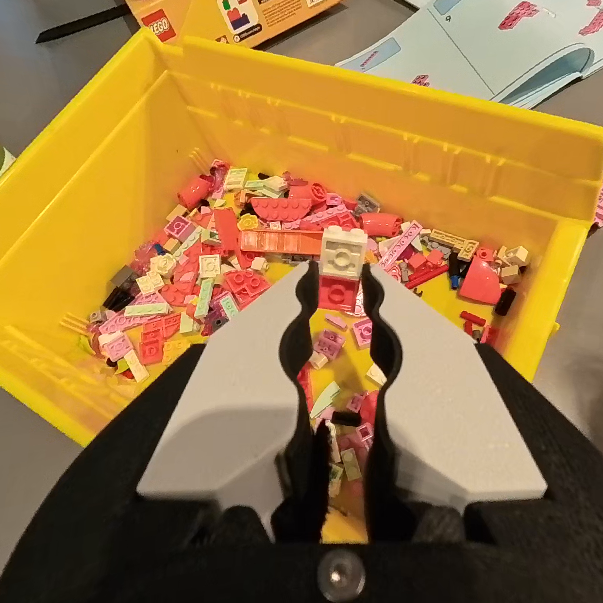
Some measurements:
- Ranking the point at (24, 181) and the point at (525, 23) by distance from the camera, which comes out farther?
- the point at (525, 23)
- Let me know how far beyond the point at (484, 391) the point at (262, 248) sits along the viewing direction.
- about 20.0 cm
- Out of the point at (590, 456) and the point at (435, 298), which is closer in?
- the point at (590, 456)
- What's the spatial distance between the point at (435, 298) and the point at (484, 391)?
- about 17.7 cm
- Distance, the point at (594, 492) to the point at (262, 248)?
- about 24.2 cm
- Camera distance of the point at (594, 492)?
- about 5.8 cm
